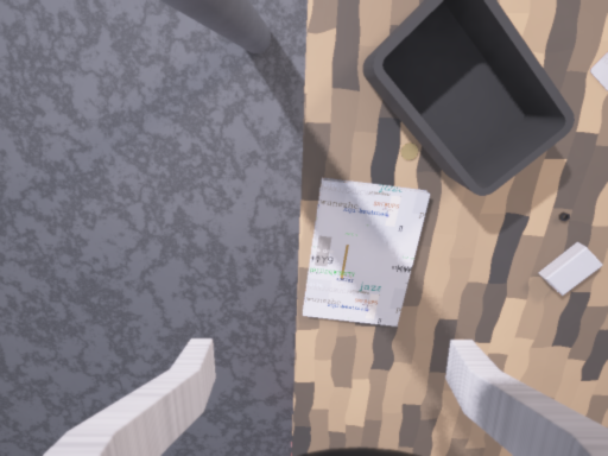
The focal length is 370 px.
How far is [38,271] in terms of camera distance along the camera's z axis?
1378 mm

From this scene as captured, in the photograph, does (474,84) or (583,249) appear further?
(583,249)

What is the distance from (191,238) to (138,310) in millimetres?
382

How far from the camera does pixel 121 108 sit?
3.841 ft

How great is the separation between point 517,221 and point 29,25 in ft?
4.49

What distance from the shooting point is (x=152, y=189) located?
4.138 ft

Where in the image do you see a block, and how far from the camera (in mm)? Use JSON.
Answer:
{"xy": [570, 268], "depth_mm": 444}

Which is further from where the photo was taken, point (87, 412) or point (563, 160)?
point (87, 412)

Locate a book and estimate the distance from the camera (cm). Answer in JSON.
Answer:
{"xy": [362, 251], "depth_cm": 44.6}

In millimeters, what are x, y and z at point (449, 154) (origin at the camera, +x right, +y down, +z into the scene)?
(134, -67, 346)

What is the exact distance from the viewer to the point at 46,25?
3.582 feet

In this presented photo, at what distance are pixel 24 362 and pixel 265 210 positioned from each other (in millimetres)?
1203

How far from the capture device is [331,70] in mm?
388

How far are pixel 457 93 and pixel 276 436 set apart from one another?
1667 mm

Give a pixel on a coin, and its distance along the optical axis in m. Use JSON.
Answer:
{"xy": [409, 151], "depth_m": 0.414}

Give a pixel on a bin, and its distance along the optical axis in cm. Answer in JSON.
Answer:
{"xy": [469, 92], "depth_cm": 39.1}

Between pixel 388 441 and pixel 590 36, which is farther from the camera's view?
pixel 388 441

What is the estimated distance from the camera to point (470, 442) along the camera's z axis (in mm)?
568

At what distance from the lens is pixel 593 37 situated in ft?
1.23

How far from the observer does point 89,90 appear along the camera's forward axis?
1154 mm

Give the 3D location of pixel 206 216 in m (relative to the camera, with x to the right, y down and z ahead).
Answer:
(-0.338, -0.039, 1.292)
